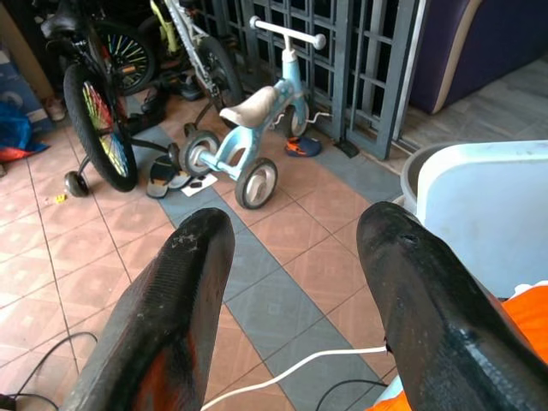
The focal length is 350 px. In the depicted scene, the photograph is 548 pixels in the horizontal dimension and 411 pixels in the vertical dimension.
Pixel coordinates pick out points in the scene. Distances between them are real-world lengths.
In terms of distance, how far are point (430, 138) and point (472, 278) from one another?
131.3 centimetres

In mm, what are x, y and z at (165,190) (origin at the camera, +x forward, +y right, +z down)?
(1204, -395, -46)

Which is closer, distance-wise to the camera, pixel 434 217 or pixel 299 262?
pixel 434 217

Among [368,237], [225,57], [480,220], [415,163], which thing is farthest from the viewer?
[225,57]

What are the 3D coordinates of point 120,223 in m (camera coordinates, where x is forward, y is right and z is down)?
(1.145, -0.528, 0.068)

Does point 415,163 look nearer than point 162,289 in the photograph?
No

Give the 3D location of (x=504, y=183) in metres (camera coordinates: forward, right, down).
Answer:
(0.318, 0.210, -0.018)

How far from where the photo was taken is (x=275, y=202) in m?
1.151

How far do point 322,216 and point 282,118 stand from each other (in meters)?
0.432

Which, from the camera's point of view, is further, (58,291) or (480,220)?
(58,291)

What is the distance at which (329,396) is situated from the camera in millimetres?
769

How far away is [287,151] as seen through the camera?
129.2 centimetres

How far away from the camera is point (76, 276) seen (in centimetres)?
102.1

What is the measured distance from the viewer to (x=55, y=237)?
112.7 cm

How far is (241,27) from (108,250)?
107.3 centimetres

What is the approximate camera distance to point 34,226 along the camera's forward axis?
1169 millimetres

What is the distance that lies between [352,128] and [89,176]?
3.308 ft

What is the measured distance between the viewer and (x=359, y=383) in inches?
30.66

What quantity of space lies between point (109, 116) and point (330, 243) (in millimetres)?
850

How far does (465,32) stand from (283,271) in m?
0.978

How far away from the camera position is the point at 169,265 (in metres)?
0.067

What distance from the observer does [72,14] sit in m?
1.073

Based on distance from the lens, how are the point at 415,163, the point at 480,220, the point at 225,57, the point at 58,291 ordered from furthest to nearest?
the point at 225,57 → the point at 58,291 → the point at 415,163 → the point at 480,220
